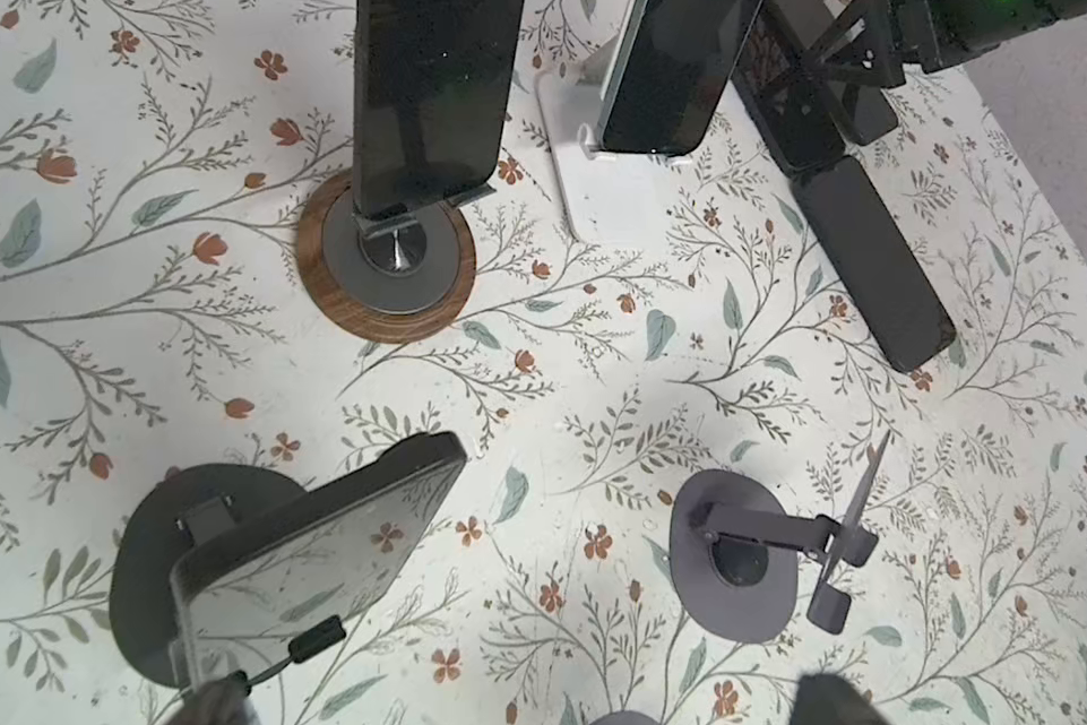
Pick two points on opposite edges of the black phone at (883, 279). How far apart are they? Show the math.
True size ≈ 14.3 cm
Endpoints: (821, 172), (929, 358)
Size in pixels = √((929 - 821)² + (358 - 172)²) = 215 px
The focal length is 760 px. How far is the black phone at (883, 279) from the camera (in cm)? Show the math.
Depth = focal length × true size / size in pixels = 760 × 14.3 / 215 = 50.5 cm
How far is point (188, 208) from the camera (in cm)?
36.6
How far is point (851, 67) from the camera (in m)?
0.552
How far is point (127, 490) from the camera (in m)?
0.313
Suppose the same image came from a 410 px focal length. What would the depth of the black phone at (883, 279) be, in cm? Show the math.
Depth = focal length × true size / size in pixels = 410 × 14.3 / 215 = 27.3 cm
